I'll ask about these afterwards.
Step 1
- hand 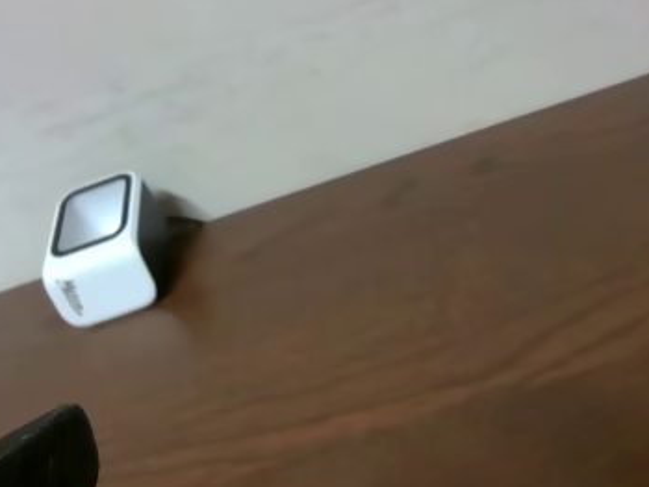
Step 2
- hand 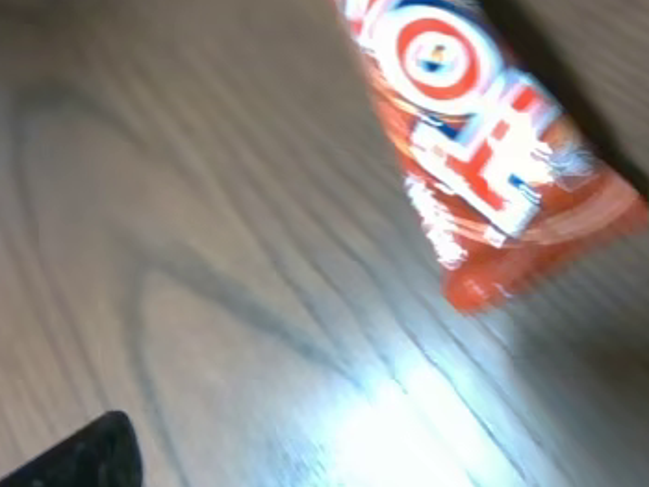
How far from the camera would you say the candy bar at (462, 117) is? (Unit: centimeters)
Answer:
~14.5 cm
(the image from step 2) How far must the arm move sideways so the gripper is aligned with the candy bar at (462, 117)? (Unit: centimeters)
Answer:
Right 1.7 cm
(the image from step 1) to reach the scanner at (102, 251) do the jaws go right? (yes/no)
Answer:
No
